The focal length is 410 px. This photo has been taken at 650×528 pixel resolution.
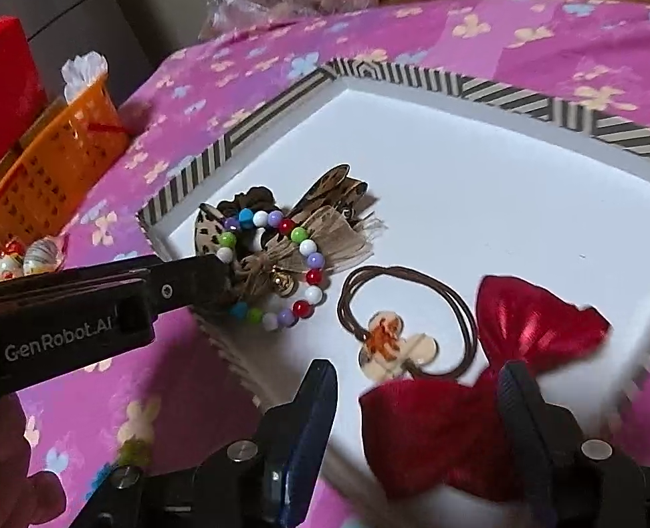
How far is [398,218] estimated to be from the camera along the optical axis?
239 millimetres

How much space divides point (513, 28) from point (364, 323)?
36.2cm

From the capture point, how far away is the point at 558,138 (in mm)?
217

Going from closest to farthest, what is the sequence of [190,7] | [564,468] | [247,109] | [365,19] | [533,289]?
[564,468] < [533,289] < [247,109] < [365,19] < [190,7]

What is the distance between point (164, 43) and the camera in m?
1.509

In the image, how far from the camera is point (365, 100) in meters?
0.344

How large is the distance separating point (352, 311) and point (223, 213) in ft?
0.344

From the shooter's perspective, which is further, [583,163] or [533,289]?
[583,163]

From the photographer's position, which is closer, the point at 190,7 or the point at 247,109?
the point at 247,109

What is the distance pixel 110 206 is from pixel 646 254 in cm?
51.5

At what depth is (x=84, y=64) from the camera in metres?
0.490

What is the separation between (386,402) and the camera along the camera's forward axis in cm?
14.8

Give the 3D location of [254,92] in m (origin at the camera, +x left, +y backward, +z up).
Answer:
(0.095, -0.481, 0.211)

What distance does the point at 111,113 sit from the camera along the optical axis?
52.2 cm

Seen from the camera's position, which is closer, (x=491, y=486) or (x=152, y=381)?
(x=491, y=486)

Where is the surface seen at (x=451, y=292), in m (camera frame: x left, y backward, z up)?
(-0.061, -0.191, -0.014)

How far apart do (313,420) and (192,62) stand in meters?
0.773

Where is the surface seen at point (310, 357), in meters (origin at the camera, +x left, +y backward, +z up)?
(0.008, -0.203, -0.047)

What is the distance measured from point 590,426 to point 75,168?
2.061 feet

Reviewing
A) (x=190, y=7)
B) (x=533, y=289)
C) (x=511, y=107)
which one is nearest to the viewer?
(x=533, y=289)

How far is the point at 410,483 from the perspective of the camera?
0.126 meters

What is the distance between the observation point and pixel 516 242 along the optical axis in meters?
0.195

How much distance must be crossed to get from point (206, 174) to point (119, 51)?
1.202m
